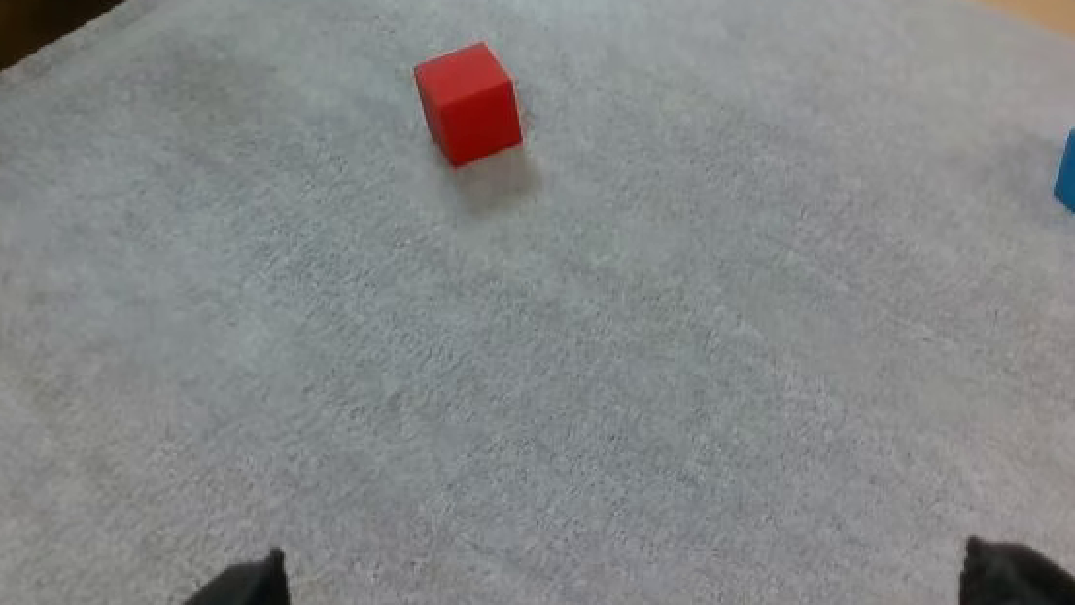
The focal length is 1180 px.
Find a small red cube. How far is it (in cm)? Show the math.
Position in the image: (465, 88)
Edge pixels: (452, 54), (488, 154)
Size in the image = sqrt((488 - 452)^2 + (154 - 54)^2) = 106 px
Physical size: about 5.3 cm
Distance from the camera = focal length * physical size / size in the image = 1180 * 5.3 / 106 = 59.0 cm
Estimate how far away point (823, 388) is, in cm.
49.2
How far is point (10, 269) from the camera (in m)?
0.598
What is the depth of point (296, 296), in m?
0.564
